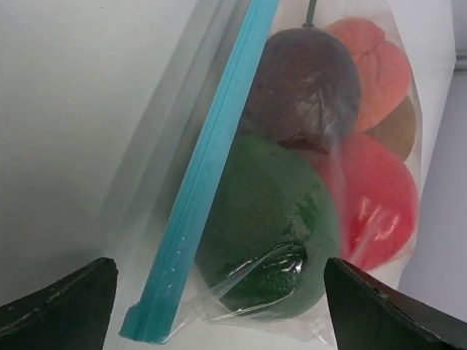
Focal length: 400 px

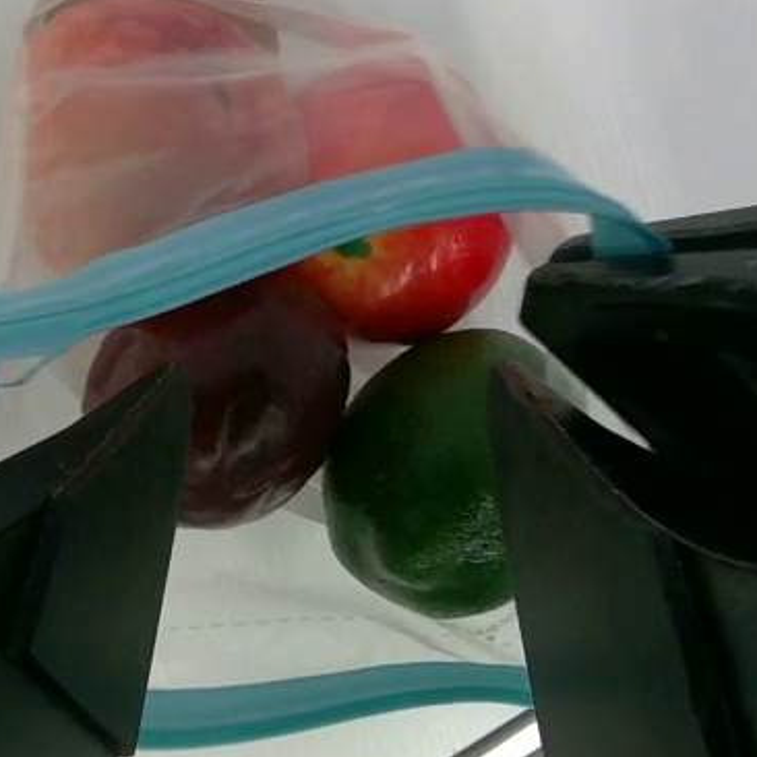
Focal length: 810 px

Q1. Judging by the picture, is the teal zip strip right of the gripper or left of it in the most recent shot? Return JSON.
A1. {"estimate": "left"}

